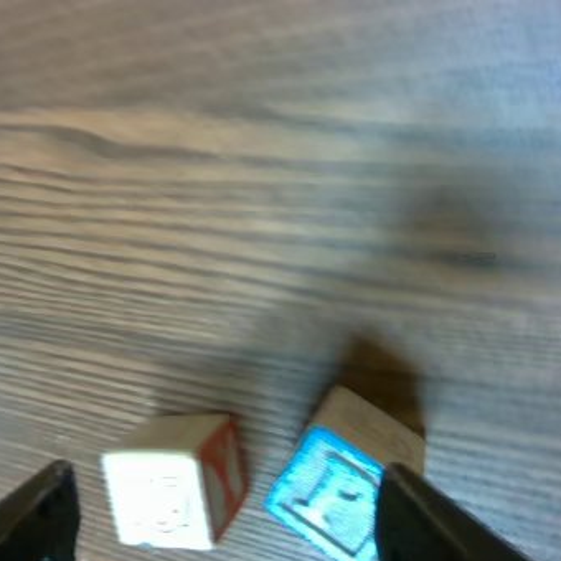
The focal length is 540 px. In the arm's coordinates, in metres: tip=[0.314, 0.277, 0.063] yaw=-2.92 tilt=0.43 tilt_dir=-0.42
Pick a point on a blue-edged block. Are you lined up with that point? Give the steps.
Blue-edged block: at (325, 487)
Where the gripper would land: (308, 373)
Error right in the image ≈ 0.012 m
Error up in the image ≈ -0.018 m
Image right, in the arm's axes = (cos(yaw), sin(yaw)) = (cos(-2.92), sin(-2.92)) = (-0.976, -0.220)
Image up, in the arm's axes = (-sin(yaw), cos(yaw)) = (0.220, -0.976)
Move = error right × image right + error up × image up = 0.012 × (-0.976, -0.220) + (-0.018) × (0.220, -0.976) = (-0.016, 0.015) m
New position = tip + move = (0.314, 0.277) + (-0.016, 0.015) = (0.298, 0.292) m
Distance to move = √((-0.016)² + 0.015²) = 0.022 m
Lined up (within 0.02 m)? 0.022 ≥ 0.02, so no
